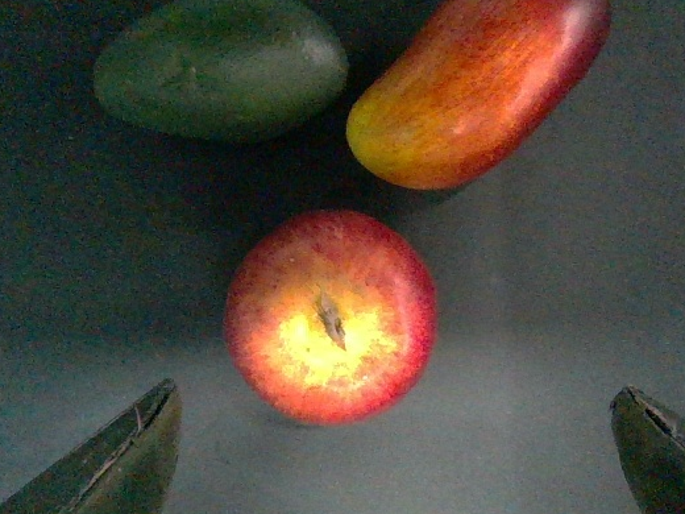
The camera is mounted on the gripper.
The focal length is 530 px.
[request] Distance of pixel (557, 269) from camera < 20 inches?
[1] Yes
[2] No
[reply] [1]
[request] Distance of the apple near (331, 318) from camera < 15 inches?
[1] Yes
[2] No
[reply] [1]
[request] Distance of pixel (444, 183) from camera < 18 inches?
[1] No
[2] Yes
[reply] [2]
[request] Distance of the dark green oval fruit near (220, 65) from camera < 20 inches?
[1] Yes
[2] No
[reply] [1]
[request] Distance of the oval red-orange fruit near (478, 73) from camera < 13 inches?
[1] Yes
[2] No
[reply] [1]
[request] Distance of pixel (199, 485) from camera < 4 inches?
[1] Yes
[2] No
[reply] [2]
